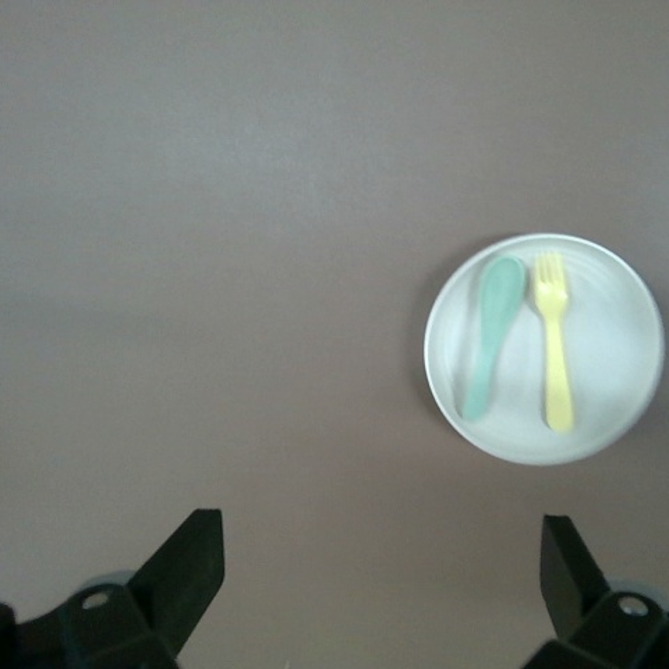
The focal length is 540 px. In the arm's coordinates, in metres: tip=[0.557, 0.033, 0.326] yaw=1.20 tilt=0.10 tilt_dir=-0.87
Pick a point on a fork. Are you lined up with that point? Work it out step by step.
Fork: pixel (549, 286)
Going straight down, the gripper lands at: (423, 345)
Offset right in the image ≈ 0.109 m
Offset up in the image ≈ 0.053 m
Image right, in the arm's axes = (cos(yaw), sin(yaw)) = (cos(1.20), sin(1.20)) = (0.362, 0.932)
Image up, in the arm's axes = (-sin(yaw), cos(yaw)) = (-0.932, 0.362)
Move = offset right × image right + offset up × image up = 0.109 × (0.362, 0.932) + 0.053 × (-0.932, 0.362) = (-0.010, 0.121) m
Goal = tip + move = (0.557, 0.033) + (-0.010, 0.121) = (0.547, 0.154) m
Length of the move = √((-0.010)² + 0.121²) = 0.121 m
Lined up (within 0.02 m)? 0.121 ≥ 0.02, so no
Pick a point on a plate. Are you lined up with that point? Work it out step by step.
Plate: pixel (612, 324)
Going straight down, the gripper lands at: (423, 345)
Offset right in the image ≈ 0.167 m
Offset up in the image ≈ 0.019 m
Image right, in the arm's axes = (cos(yaw), sin(yaw)) = (cos(1.20), sin(1.20)) = (0.362, 0.932)
Image up, in the arm's axes = (-sin(yaw), cos(yaw)) = (-0.932, 0.362)
Move = offset right × image right + offset up × image up = 0.167 × (0.362, 0.932) + 0.019 × (-0.932, 0.362) = (0.043, 0.163) m
Goal = tip + move = (0.557, 0.033) + (0.043, 0.163) = (0.600, 0.196) m
Length of the move = √(0.043² + 0.163²) = 0.169 m
Lined up (within 0.02 m)? 0.169 ≥ 0.02, so no
